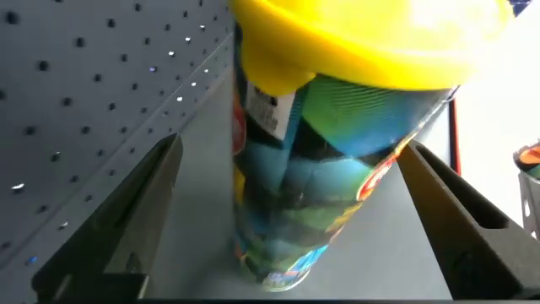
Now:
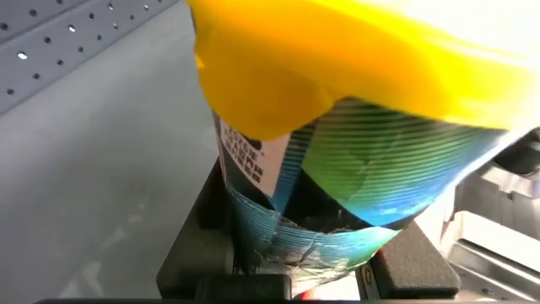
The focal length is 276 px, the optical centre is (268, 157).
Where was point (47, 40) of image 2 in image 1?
[110, 171]
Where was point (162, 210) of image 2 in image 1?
out of view
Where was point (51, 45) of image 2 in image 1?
[114, 176]
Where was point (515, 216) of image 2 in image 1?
out of view
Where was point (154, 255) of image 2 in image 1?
out of view
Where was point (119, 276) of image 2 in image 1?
out of view
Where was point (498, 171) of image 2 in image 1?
out of view
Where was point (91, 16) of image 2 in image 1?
[149, 130]
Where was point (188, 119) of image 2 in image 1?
hidden
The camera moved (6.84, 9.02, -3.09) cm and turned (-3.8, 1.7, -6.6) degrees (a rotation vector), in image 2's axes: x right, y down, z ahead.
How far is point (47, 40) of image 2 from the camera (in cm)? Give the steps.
Same point in image 1: (110, 171)
Lens distortion: small
Without the rotation = (110, 171) rotated by (3.8, -1.7, 6.6) degrees = (99, 134)
Shift in y = 134 - 40 = 94 px
Pixels from centre = 134 - 157 = -23 px
Depth = (focal length × move down - pixels from centre × move ahead) / shift = (276 × 9.02 - (-23) × (-3.09)) / 94 = (2489.52 - 71.07) / 94 = 2418.45 / 94 = 25.7 cm
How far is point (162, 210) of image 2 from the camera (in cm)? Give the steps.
Same point in image 1: out of view, so can't triangulate
Estimated depth ≈ 21.9 cm
